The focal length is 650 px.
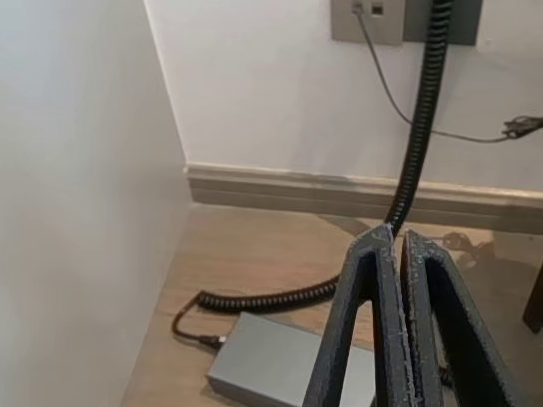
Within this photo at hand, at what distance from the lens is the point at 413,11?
0.760m

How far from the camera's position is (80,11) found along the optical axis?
0.693m

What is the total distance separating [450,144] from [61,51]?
51.4 centimetres

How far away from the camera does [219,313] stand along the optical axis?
945mm

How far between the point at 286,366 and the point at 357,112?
0.356 metres

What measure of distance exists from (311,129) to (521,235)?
373 mm

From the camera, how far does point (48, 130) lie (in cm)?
65.6

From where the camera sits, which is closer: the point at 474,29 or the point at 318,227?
the point at 474,29

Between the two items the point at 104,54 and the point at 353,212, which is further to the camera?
the point at 353,212

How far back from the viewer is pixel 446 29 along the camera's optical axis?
0.716 m

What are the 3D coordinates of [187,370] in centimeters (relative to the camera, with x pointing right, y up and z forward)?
(-11.3, -22.8, 88.7)

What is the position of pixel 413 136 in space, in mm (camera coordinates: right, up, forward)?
(184, 86, 834)

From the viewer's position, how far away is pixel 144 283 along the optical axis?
919mm

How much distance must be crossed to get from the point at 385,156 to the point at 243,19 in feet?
0.919

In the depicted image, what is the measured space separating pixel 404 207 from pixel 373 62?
0.694 feet

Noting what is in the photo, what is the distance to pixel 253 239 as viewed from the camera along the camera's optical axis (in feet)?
3.387

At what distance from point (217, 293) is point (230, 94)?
28.7 cm

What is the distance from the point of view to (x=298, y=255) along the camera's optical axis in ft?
3.292

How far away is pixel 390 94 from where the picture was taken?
86.3 centimetres

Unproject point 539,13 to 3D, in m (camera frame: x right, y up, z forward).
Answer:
(0.306, 0.217, 0.733)
